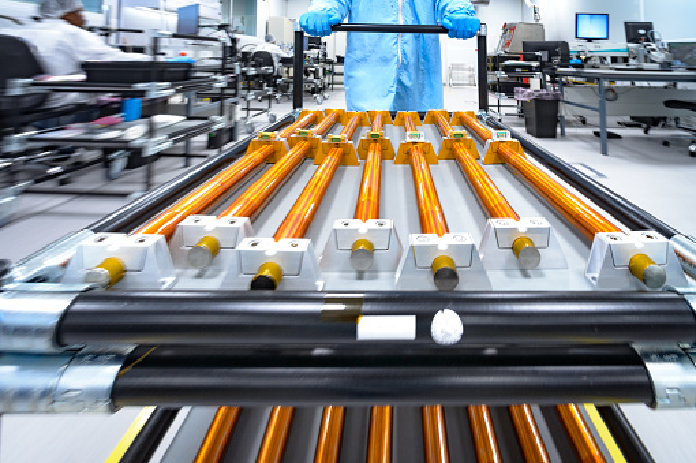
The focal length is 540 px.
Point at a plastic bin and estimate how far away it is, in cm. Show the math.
Position in the image: (135, 71)
Edge pixels: (85, 71), (190, 71)
Size in pixels = 190 - 85 = 105 px
True size ≈ 52.0 cm
Depth = focal length × true size / size in pixels = 540 × 52.0 / 105 = 267.4 cm
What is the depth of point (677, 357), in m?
0.83
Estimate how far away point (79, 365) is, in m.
0.82
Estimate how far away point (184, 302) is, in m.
0.81
